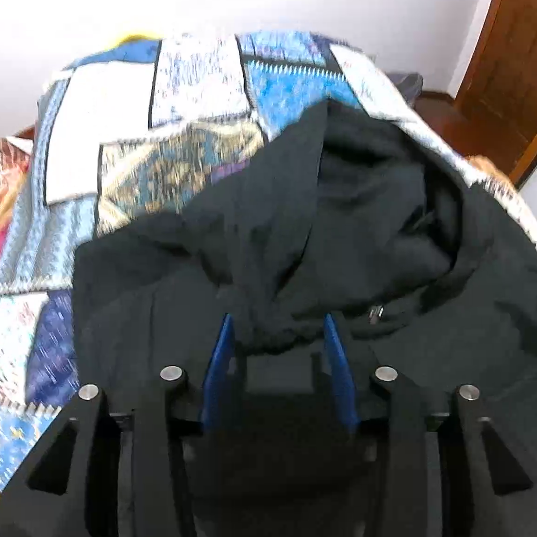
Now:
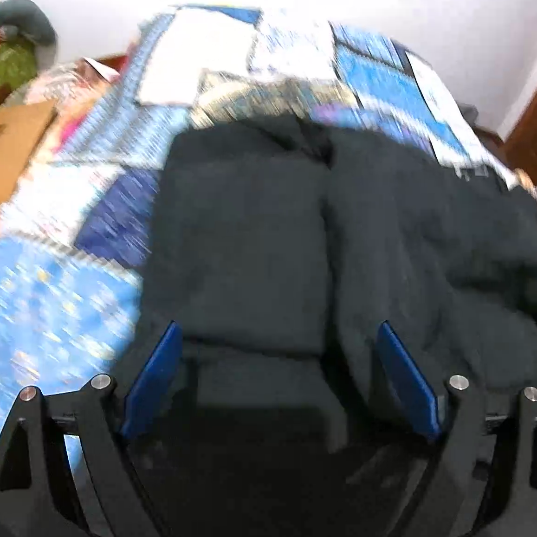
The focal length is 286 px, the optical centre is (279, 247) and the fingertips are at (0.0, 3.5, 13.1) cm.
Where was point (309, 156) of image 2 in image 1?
[204, 265]
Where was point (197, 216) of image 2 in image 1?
[115, 352]
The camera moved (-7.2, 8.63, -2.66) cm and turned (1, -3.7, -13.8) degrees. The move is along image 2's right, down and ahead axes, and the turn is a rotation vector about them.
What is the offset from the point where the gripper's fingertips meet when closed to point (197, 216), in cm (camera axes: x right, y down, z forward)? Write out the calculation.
Same point in image 1: (115, 352)
Lens distortion: too large to triangulate
Depth by eye ≈ 21.2 cm
Right of the camera ≈ -6.3 cm
Down from the camera ≈ -2.4 cm
Offset = (right, down, depth) − fingertips = (-6.3, -2.4, 21.2) − (0.0, 3.5, 13.1) = (-6.3, -5.9, 8.1) cm
If I closed now, would that point be between the fingertips? no
